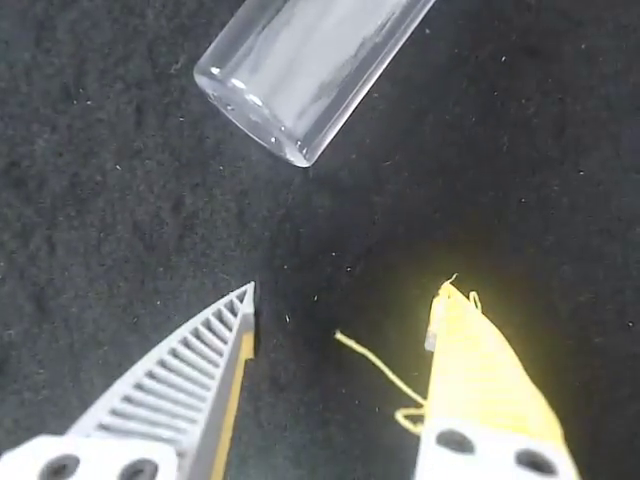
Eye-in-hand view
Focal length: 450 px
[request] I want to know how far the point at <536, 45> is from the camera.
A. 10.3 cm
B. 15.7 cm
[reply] B
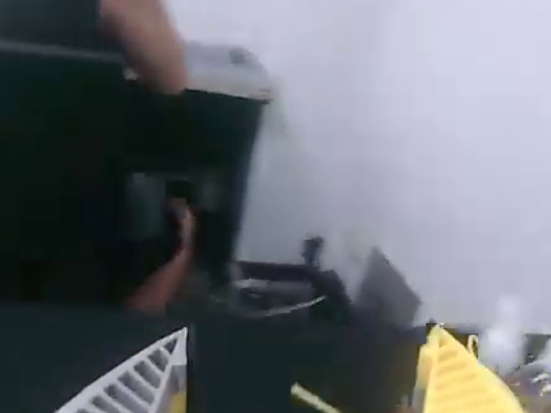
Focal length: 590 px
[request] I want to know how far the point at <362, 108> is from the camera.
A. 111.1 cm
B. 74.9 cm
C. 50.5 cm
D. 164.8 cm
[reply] D
